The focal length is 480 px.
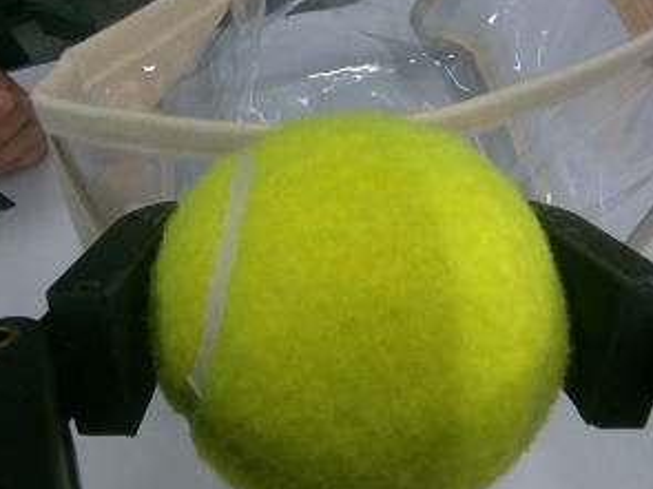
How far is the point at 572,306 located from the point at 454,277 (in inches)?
1.25

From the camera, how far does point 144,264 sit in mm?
80

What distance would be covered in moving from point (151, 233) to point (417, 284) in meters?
0.050

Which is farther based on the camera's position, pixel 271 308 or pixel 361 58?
pixel 361 58

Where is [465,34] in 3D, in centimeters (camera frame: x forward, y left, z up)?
(35.4, -10.2, 15.4)

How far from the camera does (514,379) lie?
6.5 centimetres

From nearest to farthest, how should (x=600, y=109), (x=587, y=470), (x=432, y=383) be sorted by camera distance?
(x=432, y=383) → (x=587, y=470) → (x=600, y=109)

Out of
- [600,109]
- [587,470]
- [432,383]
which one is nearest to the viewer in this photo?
[432,383]

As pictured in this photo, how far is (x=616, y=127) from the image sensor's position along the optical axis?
34.2 centimetres

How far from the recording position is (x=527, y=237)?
0.245 ft

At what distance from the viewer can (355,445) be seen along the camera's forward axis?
61 mm

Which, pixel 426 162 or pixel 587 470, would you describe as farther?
pixel 587 470

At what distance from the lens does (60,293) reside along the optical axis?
68mm

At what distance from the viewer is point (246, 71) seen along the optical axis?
351mm

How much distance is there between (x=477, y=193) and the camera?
0.074 m

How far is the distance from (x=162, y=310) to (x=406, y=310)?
3.8cm

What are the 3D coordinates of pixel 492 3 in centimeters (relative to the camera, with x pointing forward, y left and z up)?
(36.6, -12.5, 18.2)

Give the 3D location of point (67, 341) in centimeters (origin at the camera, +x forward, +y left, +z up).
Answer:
(7.0, 3.9, -1.5)

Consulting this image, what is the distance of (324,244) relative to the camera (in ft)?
0.215

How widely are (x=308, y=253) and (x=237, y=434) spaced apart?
26 millimetres

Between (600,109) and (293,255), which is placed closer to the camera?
(293,255)

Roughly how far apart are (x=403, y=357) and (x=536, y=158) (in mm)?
314

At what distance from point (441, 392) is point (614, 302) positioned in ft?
0.107
